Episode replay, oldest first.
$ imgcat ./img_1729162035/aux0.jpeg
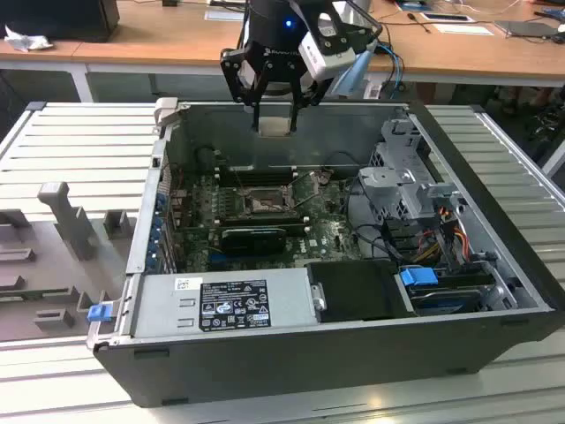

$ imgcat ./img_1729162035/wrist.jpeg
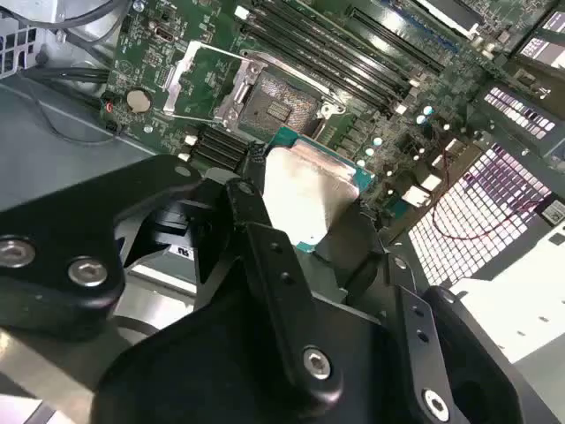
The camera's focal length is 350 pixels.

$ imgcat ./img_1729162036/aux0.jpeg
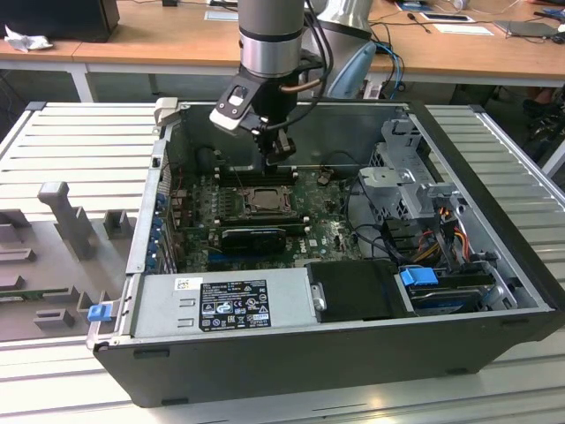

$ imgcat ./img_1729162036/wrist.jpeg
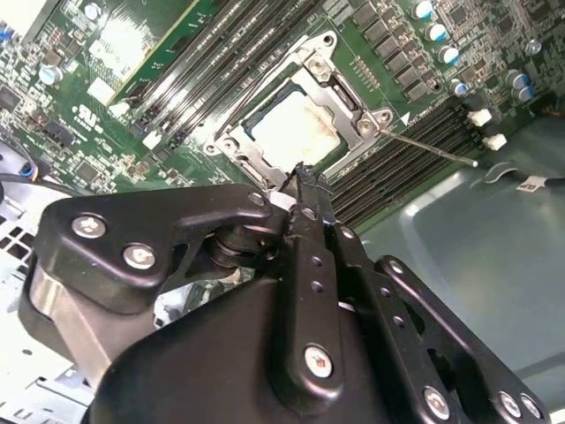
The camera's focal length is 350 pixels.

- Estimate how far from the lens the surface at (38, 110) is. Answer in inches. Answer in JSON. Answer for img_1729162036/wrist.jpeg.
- {"answer_in": 8.2}
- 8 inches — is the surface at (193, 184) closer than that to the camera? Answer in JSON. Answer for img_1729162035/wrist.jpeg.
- {"answer": true}
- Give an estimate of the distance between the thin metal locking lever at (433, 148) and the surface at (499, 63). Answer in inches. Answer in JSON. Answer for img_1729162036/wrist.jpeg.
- {"answer_in": 2.3}
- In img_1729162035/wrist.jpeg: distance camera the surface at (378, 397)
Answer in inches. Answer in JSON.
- {"answer_in": 2.7}
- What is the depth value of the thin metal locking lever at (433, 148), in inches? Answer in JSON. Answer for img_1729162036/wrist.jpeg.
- {"answer_in": 8.5}
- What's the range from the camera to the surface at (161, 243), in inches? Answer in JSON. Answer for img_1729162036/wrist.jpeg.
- {"answer_in": 3.0}
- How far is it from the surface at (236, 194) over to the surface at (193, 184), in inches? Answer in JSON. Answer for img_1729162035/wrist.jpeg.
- {"answer_in": 0.5}
